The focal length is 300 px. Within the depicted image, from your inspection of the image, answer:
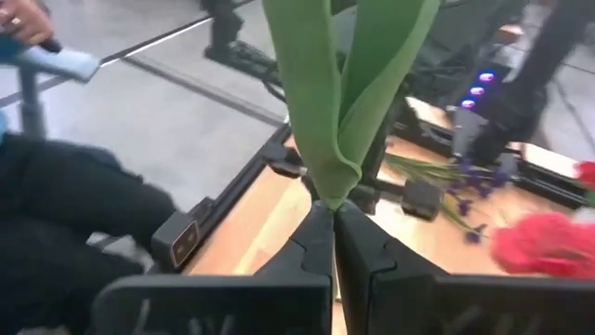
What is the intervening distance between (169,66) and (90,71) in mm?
1571

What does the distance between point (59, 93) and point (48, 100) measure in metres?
0.080

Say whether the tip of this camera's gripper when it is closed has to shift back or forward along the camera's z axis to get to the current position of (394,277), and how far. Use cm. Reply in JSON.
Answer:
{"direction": "back", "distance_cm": 5.4}

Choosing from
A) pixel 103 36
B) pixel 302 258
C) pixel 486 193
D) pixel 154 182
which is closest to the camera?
pixel 302 258

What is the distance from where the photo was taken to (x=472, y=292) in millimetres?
34

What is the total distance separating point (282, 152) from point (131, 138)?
59.96 inches

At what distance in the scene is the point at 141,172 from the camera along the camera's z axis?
142.0 cm

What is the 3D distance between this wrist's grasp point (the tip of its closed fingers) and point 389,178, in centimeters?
44.0

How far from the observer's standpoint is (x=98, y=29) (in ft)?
7.493

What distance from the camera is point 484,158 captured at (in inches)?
22.35

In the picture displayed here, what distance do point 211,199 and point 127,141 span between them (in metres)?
1.390

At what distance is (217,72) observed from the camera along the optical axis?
2171 mm

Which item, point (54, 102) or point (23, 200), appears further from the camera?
point (54, 102)

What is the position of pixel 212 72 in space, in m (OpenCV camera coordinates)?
(-0.607, -0.668, 2.158)

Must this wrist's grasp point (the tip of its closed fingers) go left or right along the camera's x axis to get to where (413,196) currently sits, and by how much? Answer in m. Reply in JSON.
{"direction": "right", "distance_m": 0.089}

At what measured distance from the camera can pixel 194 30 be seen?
2.580m

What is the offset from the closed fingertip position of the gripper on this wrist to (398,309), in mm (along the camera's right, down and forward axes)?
(5, 4, -63)

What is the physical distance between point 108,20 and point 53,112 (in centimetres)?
121.7

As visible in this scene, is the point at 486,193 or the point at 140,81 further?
the point at 140,81

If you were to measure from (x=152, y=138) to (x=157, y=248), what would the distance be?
144.9cm

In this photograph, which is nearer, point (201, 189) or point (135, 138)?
point (201, 189)

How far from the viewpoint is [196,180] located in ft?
4.766

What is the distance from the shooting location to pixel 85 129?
155.2 cm

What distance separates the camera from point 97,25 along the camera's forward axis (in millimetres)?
2314

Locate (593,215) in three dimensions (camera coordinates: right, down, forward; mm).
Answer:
(460, 78, 462)

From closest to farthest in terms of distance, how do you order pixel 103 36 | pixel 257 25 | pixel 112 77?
pixel 112 77
pixel 103 36
pixel 257 25

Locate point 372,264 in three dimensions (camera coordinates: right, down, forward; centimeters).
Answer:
(1.6, 2.1, 6.2)
